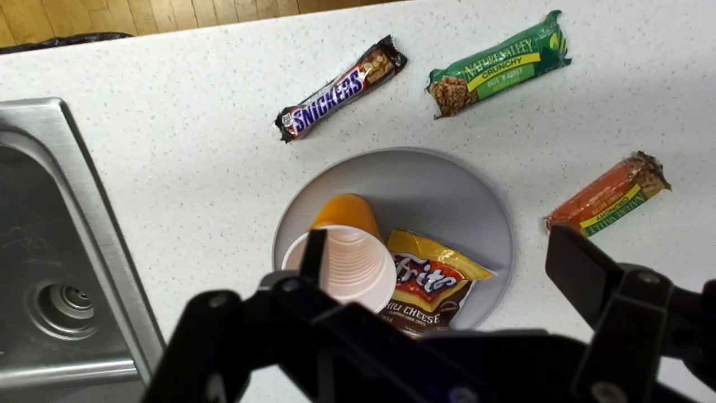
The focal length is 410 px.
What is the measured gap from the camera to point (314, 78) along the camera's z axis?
0.387 m

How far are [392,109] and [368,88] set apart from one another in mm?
40

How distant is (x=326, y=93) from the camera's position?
0.366 metres

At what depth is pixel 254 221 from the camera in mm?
443

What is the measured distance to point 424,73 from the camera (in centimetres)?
38.7

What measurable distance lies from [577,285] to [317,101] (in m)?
0.282

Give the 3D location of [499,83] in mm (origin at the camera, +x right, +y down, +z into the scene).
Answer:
(124, -102, 368)

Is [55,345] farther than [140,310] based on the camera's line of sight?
Yes

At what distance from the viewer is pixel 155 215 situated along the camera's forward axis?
0.439 meters

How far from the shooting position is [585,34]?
0.376 meters

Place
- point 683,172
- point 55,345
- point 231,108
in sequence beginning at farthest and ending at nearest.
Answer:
point 55,345 → point 683,172 → point 231,108

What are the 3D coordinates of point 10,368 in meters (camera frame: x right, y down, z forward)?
(-0.584, 0.285, 0.679)

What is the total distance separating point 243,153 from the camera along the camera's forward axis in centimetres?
41.4

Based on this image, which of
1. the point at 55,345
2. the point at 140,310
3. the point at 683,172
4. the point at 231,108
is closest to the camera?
the point at 231,108

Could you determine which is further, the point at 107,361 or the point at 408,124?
the point at 107,361

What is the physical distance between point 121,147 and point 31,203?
0.277 m

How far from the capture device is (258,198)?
17.06 inches

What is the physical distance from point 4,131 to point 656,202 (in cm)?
67.7

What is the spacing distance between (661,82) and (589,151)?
8.8 cm

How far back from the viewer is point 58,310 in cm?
67.1

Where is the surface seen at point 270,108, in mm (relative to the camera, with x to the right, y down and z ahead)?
(-89, -86, 397)

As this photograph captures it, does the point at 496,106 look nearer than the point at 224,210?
Yes

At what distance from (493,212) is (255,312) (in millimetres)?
362
